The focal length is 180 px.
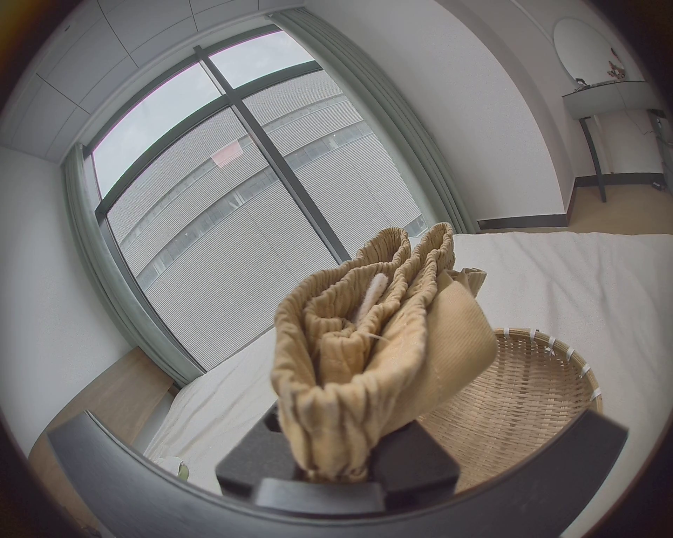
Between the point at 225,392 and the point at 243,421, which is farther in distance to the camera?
the point at 225,392

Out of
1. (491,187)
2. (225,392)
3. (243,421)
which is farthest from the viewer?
(491,187)

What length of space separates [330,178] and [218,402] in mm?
1361

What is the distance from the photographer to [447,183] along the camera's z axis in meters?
1.105

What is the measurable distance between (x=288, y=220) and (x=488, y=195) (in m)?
1.414

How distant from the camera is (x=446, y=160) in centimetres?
108.5

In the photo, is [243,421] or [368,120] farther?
[368,120]

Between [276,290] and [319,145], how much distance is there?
1.018m

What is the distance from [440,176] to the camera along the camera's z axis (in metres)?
1.086

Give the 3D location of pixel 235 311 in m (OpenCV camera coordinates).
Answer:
(-0.689, 0.283, 1.134)

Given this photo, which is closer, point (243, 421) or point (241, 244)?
point (243, 421)

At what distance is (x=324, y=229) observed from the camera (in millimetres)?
1118

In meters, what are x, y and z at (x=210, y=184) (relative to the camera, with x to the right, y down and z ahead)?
(-0.856, -0.591, 1.016)

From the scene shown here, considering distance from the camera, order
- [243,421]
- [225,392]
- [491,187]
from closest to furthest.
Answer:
[243,421], [225,392], [491,187]

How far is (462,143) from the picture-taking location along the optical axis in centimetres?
90.1

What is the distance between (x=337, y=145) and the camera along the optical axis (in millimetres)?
1085

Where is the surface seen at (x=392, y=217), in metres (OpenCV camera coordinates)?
(0.399, -0.371, 1.217)

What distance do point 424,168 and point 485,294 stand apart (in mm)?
1095

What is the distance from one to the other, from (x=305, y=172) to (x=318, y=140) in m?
0.259

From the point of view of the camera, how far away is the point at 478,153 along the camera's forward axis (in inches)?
33.78

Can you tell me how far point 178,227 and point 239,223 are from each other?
46.2 cm

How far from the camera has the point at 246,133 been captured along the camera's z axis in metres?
1.028

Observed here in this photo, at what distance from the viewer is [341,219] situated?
1153 millimetres
